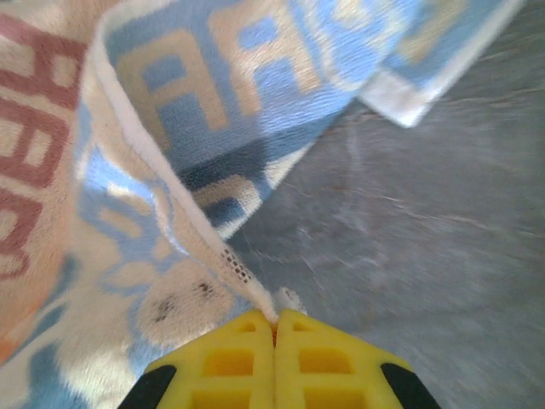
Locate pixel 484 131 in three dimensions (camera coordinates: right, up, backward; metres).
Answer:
(0.086, 0.029, -0.136)

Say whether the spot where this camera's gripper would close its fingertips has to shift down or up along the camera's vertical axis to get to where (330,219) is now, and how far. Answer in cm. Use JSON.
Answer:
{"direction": "up", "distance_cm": 2.7}

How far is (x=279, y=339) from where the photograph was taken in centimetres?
7.3

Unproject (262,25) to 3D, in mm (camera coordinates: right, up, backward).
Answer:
(-6, 76, -143)

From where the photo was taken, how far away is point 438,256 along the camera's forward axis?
0.458 ft

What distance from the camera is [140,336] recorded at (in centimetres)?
14.4

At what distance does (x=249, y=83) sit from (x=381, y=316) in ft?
0.381

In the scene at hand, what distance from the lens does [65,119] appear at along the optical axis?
6.38 inches

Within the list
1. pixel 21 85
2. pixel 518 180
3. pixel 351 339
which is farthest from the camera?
pixel 21 85

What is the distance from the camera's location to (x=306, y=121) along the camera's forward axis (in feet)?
0.463

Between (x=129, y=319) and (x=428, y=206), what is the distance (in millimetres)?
140

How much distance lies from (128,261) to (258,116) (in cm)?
8.9

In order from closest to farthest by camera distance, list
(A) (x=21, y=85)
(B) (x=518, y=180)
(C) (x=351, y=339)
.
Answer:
(C) (x=351, y=339) < (B) (x=518, y=180) < (A) (x=21, y=85)

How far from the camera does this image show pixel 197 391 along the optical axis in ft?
0.189

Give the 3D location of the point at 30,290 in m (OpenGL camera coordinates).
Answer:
(-0.123, -0.044, -0.165)

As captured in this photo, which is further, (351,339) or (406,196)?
(406,196)

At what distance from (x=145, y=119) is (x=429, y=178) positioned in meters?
0.127

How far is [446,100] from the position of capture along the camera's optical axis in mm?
138

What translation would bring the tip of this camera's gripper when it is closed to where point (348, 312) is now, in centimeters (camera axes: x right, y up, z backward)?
(3.1, -1.3, -5.2)

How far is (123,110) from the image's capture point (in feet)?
0.438

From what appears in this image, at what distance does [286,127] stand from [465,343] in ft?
0.389

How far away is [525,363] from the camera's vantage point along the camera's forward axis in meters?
0.136

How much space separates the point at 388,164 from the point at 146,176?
0.341 feet

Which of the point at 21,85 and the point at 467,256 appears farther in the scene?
the point at 21,85

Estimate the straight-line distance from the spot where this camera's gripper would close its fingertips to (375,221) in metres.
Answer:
0.071

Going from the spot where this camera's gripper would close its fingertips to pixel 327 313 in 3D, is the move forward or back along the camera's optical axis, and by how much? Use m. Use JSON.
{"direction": "forward", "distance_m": 0.053}

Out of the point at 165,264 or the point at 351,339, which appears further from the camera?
the point at 165,264
